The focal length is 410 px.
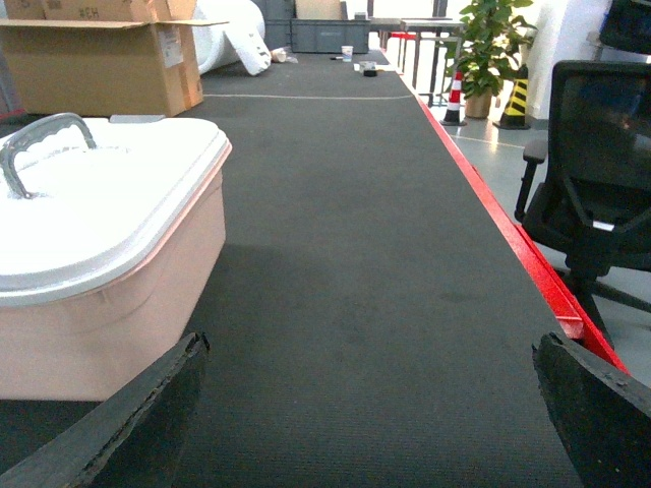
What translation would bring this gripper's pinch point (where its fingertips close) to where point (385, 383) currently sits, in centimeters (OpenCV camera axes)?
(3.8, 9.3, 26.2)

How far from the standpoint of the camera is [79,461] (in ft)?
0.206

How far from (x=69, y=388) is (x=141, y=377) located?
0.962 ft

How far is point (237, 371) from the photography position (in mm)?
373

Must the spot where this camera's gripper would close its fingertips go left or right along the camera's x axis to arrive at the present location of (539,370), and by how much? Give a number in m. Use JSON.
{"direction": "right", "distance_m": 0.044}

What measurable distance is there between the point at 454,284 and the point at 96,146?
1.378ft

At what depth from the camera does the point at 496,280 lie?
502mm

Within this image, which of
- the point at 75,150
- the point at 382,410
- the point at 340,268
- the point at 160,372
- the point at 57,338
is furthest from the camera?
the point at 340,268

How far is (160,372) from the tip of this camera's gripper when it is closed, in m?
0.048

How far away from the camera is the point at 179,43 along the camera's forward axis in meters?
1.216

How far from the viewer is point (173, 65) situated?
1.189 metres

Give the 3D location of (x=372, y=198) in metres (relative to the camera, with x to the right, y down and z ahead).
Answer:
(0.071, -0.098, 0.720)

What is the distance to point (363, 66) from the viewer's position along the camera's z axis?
2.072 meters

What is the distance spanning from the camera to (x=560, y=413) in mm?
92

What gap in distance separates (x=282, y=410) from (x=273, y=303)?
0.140 meters

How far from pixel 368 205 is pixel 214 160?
32.8 cm

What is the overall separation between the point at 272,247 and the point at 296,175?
289 millimetres

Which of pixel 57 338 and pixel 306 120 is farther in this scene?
pixel 306 120

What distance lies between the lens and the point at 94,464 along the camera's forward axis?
63 mm

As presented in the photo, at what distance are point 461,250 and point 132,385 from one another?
530 millimetres

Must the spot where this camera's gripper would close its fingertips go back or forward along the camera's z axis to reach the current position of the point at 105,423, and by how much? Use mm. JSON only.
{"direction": "back", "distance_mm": 31}

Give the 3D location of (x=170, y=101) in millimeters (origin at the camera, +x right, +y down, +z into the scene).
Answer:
(-473, -448, 1185)

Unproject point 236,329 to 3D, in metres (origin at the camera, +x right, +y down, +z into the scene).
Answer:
(-0.099, 0.078, 0.419)

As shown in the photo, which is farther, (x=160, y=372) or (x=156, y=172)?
(x=156, y=172)

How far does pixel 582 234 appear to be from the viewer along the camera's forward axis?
1330 mm

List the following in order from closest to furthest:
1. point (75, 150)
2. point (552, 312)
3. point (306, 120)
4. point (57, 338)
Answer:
point (57, 338) < point (75, 150) < point (552, 312) < point (306, 120)

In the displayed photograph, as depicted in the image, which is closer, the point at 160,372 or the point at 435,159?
the point at 160,372
